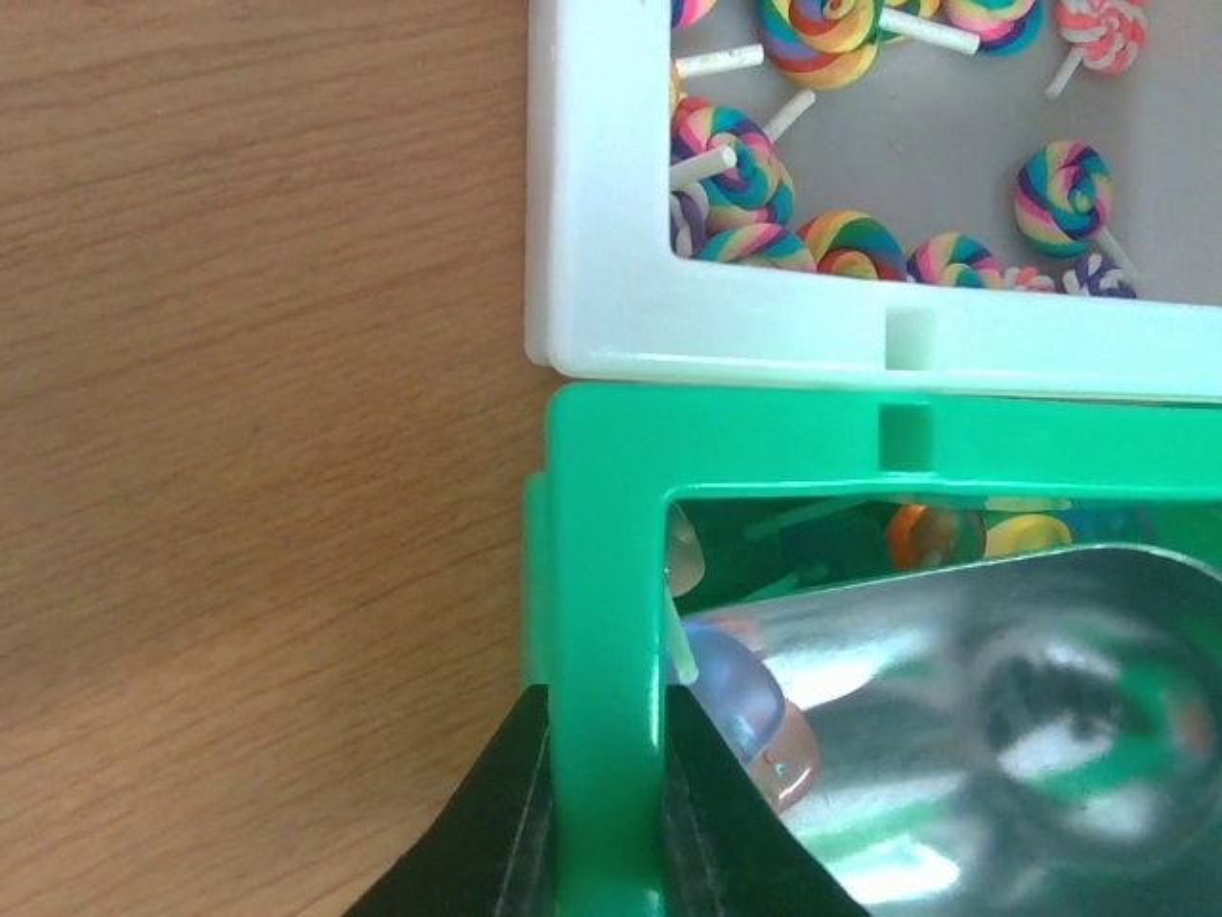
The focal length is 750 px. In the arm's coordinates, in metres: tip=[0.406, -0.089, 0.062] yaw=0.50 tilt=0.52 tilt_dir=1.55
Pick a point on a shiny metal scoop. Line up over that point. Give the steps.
Shiny metal scoop: at (1016, 715)
Going straight down, the gripper lands at: (609, 731)
Gap right in the picture ≈ 0.071 m
Gap up in the picture ≈ -0.007 m (measured in the arm's xy plane; from this camera angle, the point appears above the landing spot)
Picture right, in the arm's axes = (cos(yaw), sin(yaw)) = (cos(0.50), sin(0.50)) = (0.878, 0.479)
Picture up, in the arm's axes = (-sin(yaw), cos(yaw)) = (-0.479, 0.878)
Move = gap right × picture right + gap up × picture up = 0.071 × (0.878, 0.479) + (-0.007) × (-0.479, 0.878) = (0.066, 0.028) m
Goal = tip + move = (0.406, -0.089) + (0.066, 0.028) = (0.472, -0.061) m
Length of the move = √(0.066² + 0.028²) = 0.072 m
Lined up before the move (within 0.02 m)? 0.072 ≥ 0.02, so no
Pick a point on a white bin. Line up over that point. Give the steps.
White bin: at (923, 144)
Going straight down, the gripper lands at: (609, 731)
Gap right in the picture ≈ 0.082 m
Gap up in the picture ≈ 0.104 m
Picture right, in the arm's axes = (cos(yaw), sin(yaw)) = (cos(0.50), sin(0.50)) = (0.878, 0.479)
Picture up, in the arm's axes = (-sin(yaw), cos(yaw)) = (-0.479, 0.878)
Move = gap right × picture right + gap up × picture up = 0.082 × (0.878, 0.479) + 0.104 × (-0.479, 0.878) = (0.022, 0.131) m
Goal = tip + move = (0.406, -0.089) + (0.022, 0.131) = (0.428, 0.042) m
Length of the move = √(0.022² + 0.131²) = 0.133 m
Lined up before the move (within 0.02 m)? 0.133 ≥ 0.02, so no
